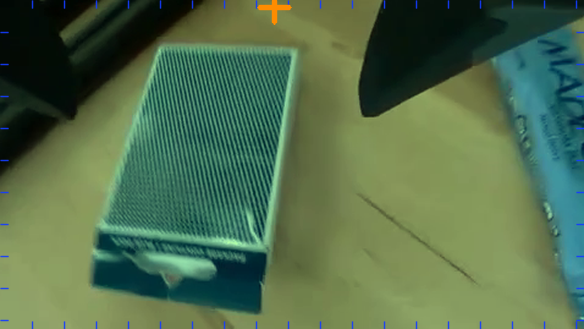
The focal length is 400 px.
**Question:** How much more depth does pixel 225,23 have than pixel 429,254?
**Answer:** about 57 mm

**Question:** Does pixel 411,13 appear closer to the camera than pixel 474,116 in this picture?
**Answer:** yep

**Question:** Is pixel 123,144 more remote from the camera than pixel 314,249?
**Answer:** yep

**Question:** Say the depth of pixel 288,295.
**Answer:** about 147 mm

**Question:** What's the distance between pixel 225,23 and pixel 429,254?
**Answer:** about 149 mm

